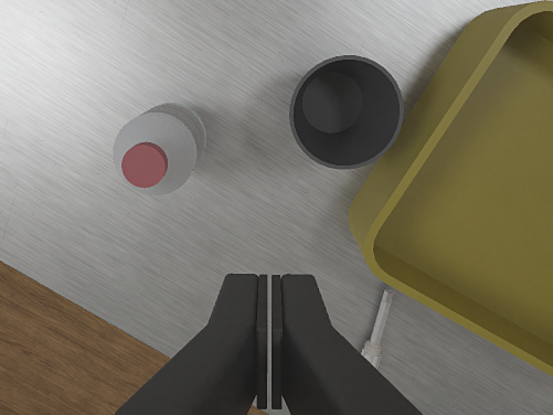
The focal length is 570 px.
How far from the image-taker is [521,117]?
513 mm

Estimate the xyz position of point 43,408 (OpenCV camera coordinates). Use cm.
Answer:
(-63.9, 55.2, 153.6)

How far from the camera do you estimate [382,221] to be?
45.1 centimetres

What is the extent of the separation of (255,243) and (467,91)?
0.763 feet

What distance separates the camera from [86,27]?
1.582 feet

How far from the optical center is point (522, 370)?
0.587 m

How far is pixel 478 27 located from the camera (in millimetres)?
463

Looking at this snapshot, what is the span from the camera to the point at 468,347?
0.578m

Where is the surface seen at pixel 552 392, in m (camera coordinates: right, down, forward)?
(0.279, 0.187, 0.595)

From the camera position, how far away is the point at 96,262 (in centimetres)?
54.2

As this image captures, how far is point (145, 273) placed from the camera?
54.7 cm
